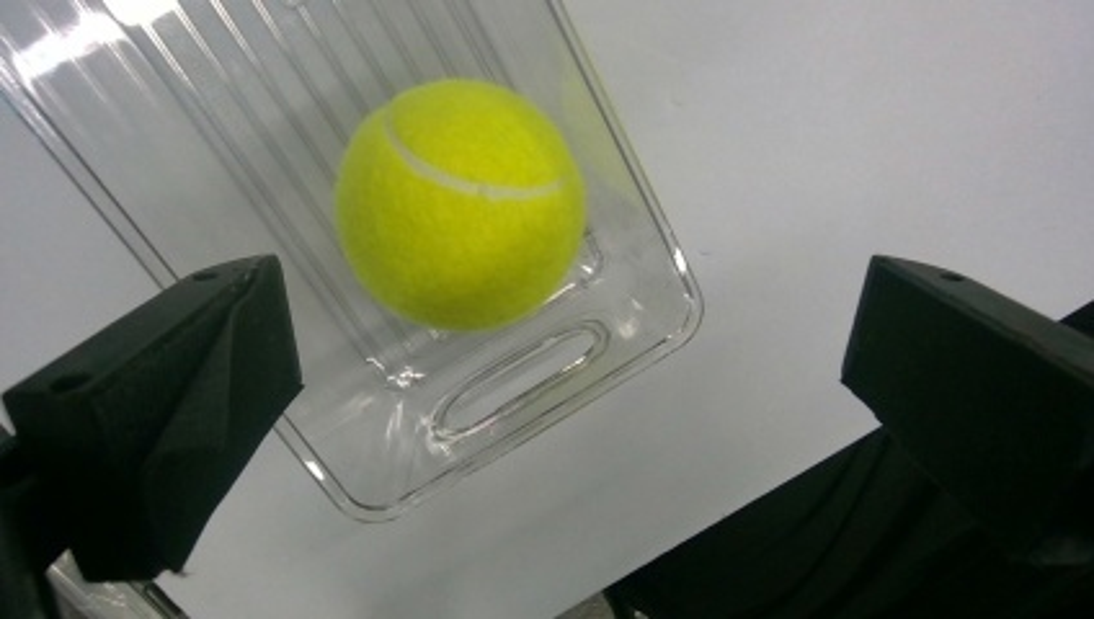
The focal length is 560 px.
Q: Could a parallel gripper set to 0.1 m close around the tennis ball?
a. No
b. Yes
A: b.
